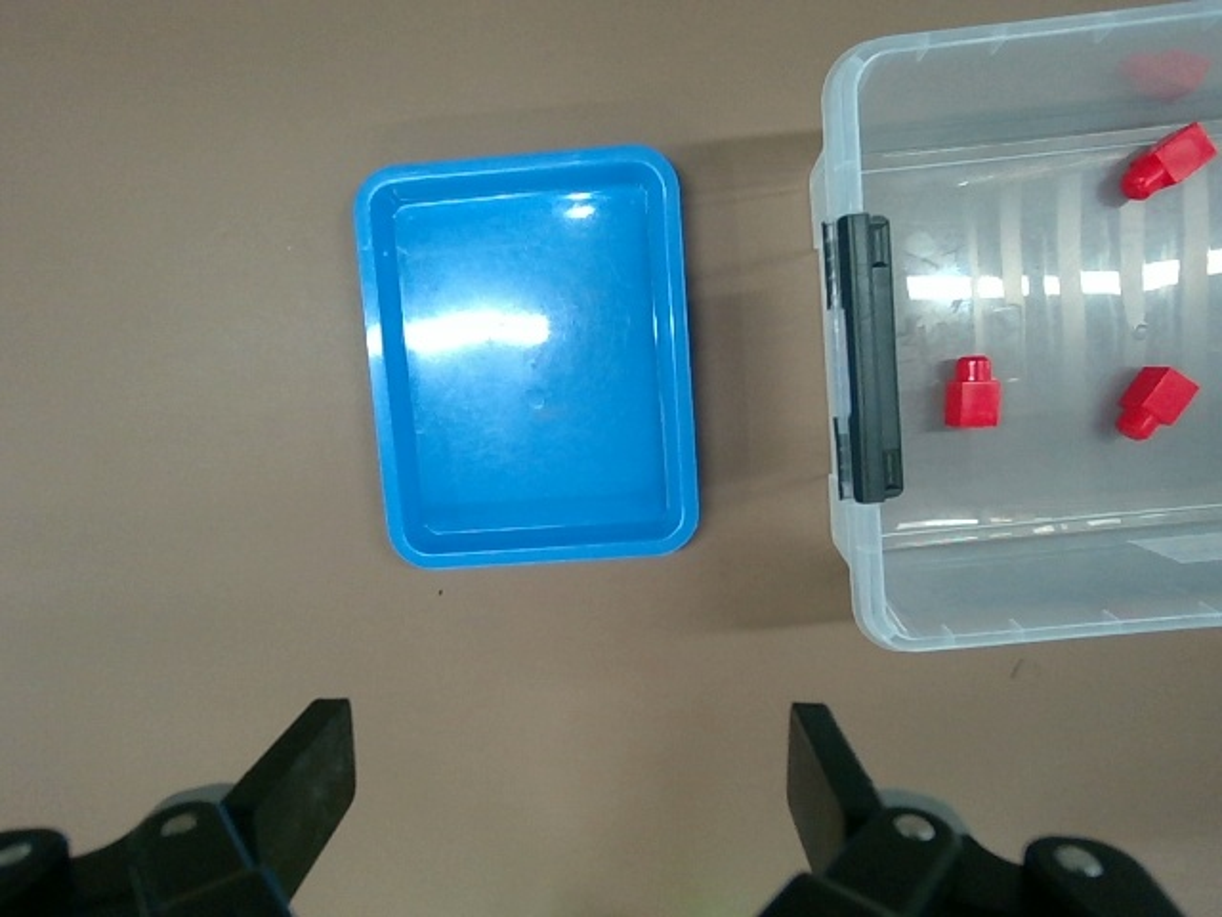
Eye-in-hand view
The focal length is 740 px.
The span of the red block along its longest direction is 5.9cm.
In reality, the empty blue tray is 26.6cm wide.
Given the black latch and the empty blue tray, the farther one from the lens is the empty blue tray.
